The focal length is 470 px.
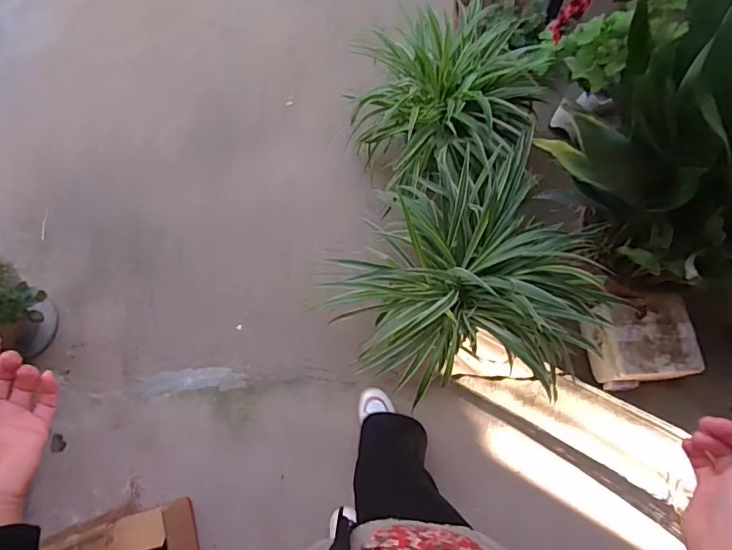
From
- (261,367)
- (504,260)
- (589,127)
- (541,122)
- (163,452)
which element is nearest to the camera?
(589,127)

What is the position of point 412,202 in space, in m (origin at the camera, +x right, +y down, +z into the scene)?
(0.118, -0.190, 1.255)

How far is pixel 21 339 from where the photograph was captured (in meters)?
1.321

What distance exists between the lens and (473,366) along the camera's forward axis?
1.423m

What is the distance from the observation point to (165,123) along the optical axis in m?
1.665

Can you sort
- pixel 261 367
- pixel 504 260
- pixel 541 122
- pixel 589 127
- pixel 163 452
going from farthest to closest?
pixel 541 122 > pixel 261 367 > pixel 163 452 > pixel 504 260 > pixel 589 127

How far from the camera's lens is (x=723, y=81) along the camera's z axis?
0.827m

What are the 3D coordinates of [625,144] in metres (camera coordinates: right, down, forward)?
(0.465, -0.235, 0.892)

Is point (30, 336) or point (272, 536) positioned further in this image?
point (30, 336)

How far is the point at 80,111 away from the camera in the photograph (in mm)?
1653

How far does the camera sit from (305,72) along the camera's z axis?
179.2 centimetres

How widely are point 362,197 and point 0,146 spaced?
54.23 inches

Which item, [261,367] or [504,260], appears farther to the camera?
[261,367]

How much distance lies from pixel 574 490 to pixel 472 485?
25.8cm

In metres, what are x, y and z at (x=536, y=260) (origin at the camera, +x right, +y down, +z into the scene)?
(0.392, -0.032, 1.128)

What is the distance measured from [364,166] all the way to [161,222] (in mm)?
726

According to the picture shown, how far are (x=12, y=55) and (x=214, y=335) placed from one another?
139.7cm

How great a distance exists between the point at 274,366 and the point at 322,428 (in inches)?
9.91

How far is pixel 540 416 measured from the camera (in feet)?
4.508

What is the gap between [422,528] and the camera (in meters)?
0.502

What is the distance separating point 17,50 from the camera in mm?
1731

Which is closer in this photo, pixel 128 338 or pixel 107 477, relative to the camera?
pixel 107 477

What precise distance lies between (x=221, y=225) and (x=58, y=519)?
0.964 metres
